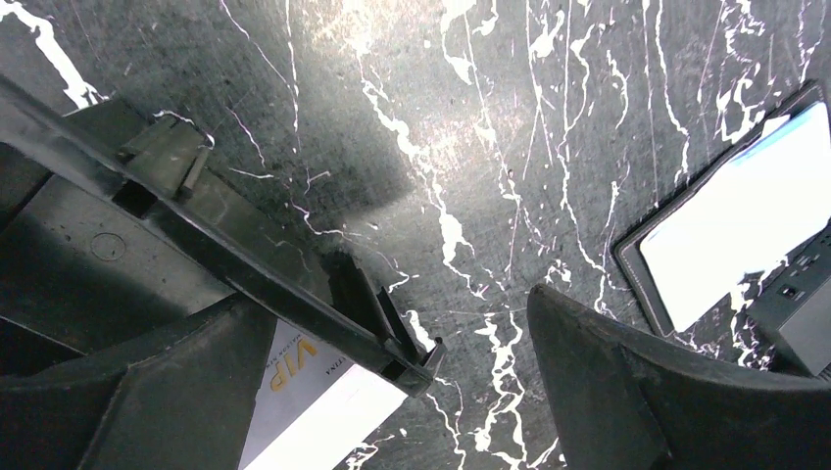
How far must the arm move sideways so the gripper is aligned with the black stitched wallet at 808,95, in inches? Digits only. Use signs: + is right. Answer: +9.5
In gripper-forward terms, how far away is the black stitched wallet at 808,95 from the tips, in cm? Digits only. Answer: 14.4
